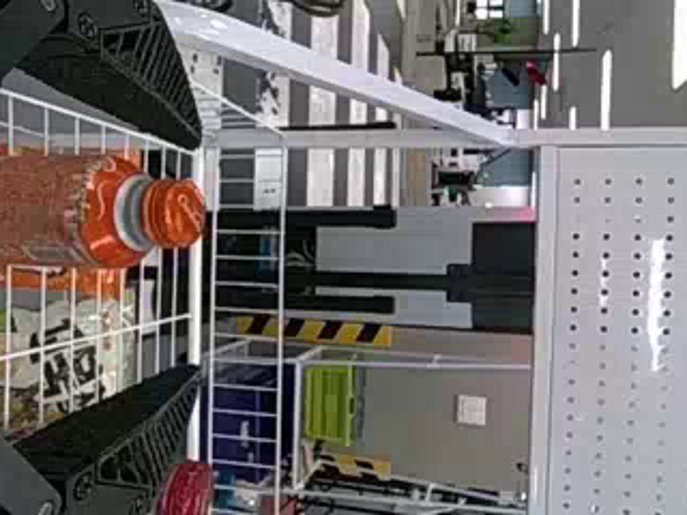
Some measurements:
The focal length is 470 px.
the camera and the orange bottle at <65, 211> less than 18cm apart? Yes or no? Answer: no
whats closer to the camera the surface at <310, 172> or the surface at <464, 329>
Reply in plain English. Answer: the surface at <464, 329>
Looking at this photo, what's the depth of the surface at <389, 340>, in centimetres? Reply in plain English. Answer: 213cm.
How far from the camera would you say the surface at <393, 385> is, in centimetres? Reply in plain English. Answer: It's 214cm away.
